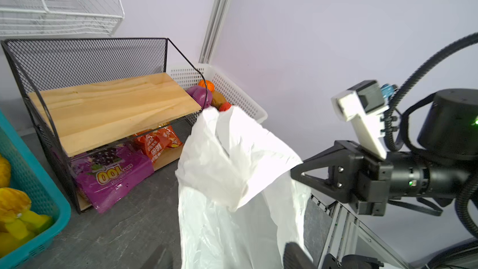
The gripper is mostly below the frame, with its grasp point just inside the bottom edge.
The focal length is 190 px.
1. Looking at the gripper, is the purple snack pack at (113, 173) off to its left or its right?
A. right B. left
B
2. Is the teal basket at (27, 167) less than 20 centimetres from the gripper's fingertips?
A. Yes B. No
B
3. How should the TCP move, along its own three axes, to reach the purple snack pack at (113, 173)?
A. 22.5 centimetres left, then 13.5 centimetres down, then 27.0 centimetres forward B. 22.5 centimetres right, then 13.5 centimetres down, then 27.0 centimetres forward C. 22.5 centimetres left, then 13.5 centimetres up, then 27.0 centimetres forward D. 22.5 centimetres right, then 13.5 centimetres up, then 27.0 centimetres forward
A
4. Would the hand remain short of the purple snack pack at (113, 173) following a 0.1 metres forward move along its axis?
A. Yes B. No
A
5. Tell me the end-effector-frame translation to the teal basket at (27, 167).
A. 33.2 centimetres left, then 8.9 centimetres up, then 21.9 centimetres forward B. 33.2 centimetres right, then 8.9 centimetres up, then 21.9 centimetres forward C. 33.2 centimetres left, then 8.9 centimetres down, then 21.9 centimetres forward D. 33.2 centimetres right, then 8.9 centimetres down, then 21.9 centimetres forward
C
